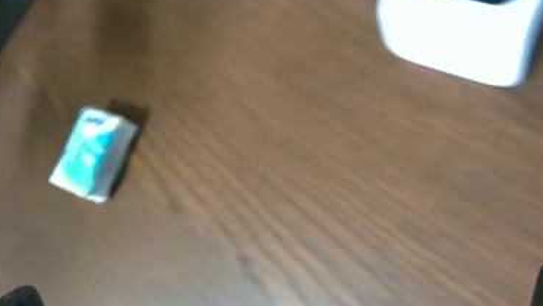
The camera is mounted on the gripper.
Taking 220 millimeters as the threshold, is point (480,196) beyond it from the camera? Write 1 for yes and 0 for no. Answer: 1
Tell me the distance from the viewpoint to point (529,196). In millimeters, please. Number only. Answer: 285
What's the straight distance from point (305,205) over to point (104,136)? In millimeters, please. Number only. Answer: 185
